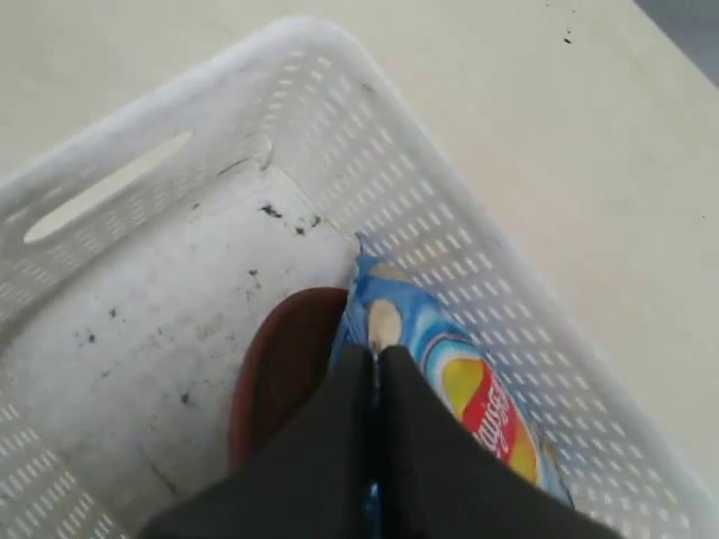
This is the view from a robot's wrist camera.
Q1. How much extra depth does the spot at pixel (652, 190) have over the spot at pixel (148, 87)? Measure in meters.
A1. ~0.086m

Q2. In this image, is the spot at pixel (365, 203) over 0.3m away from the camera? Answer yes or no.
A2. No

Q3. What distance is there between the spot at pixel (652, 190) and the basket near (449, 241)? Measure in meters.
A3. ~0.191m

Q4. What's the depth of the basket near (449, 241) in this frame? Measure in meters.
A4. ~0.178m

Q5. How far back is the spot at pixel (560, 291) relative to the spot at pixel (292, 66), as seen by the camera? Measure in meters.
A5. ~0.111m

Q6. Which is closest to the camera between the spot at pixel (234, 258) and the spot at pixel (339, 442)?
A6. The spot at pixel (339, 442)

